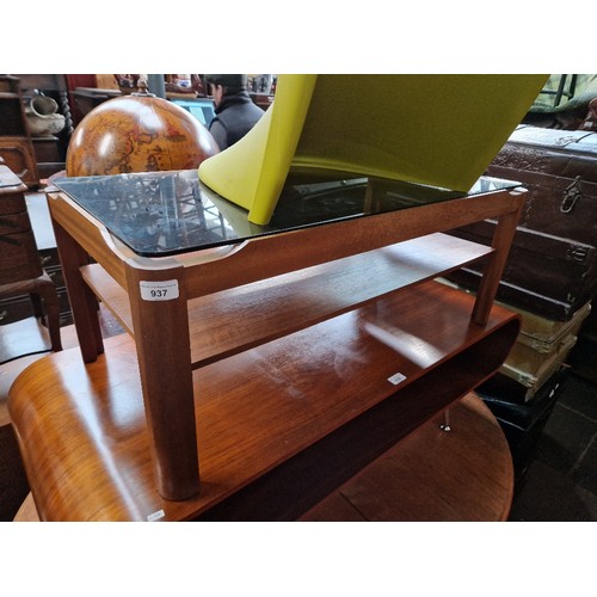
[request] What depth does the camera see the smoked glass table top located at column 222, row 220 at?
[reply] roughly 1.070 m
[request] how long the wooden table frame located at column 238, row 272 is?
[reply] roughly 0.796 m
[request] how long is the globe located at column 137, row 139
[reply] roughly 0.404 m
